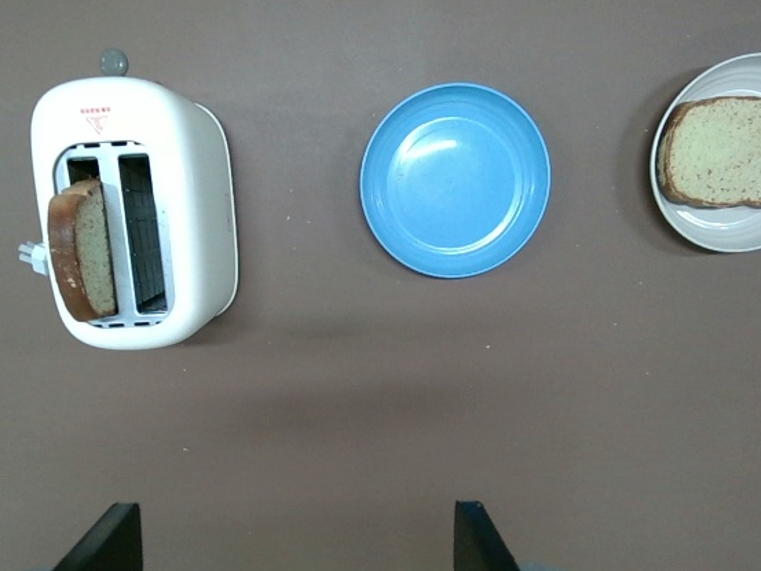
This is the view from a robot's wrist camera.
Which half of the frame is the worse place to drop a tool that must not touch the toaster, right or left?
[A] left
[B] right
A
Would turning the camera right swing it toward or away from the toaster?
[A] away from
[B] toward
A
